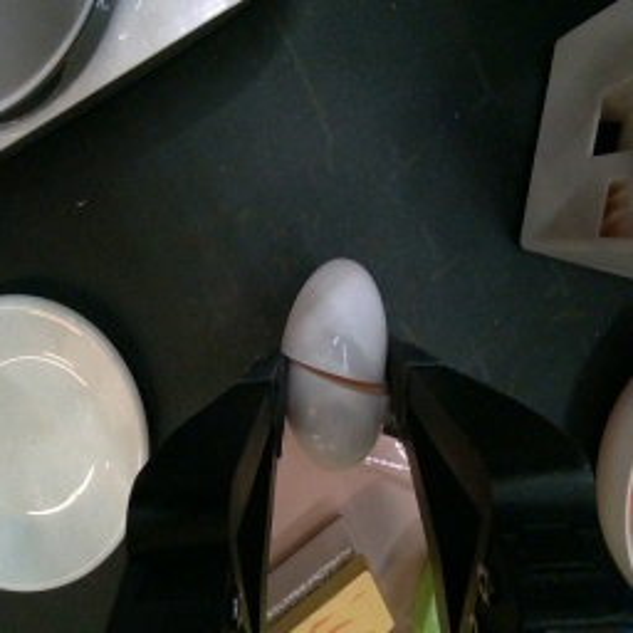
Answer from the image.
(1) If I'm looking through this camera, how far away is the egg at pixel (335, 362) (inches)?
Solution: Roughly 4.8 inches
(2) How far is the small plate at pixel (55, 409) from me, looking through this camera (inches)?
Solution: Roughly 6.3 inches
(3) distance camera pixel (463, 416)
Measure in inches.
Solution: Roughly 3.5 inches
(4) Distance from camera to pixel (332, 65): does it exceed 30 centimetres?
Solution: No
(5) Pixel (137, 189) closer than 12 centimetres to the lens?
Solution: No
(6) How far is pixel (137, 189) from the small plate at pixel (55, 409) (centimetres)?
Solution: Roughly 7.6 centimetres
